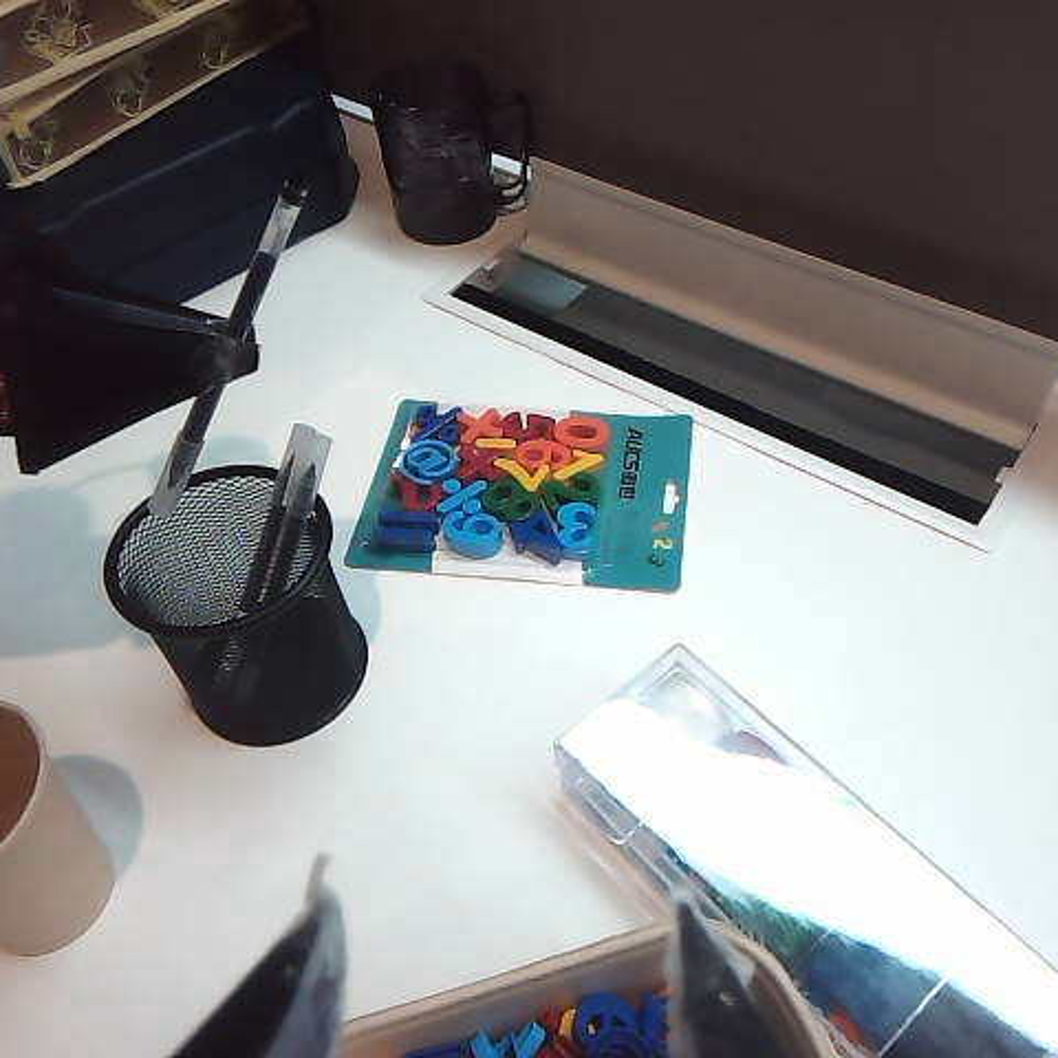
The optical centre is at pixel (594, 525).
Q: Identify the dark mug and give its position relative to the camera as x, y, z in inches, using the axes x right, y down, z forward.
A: [-4.0, -10.6, 25.6]
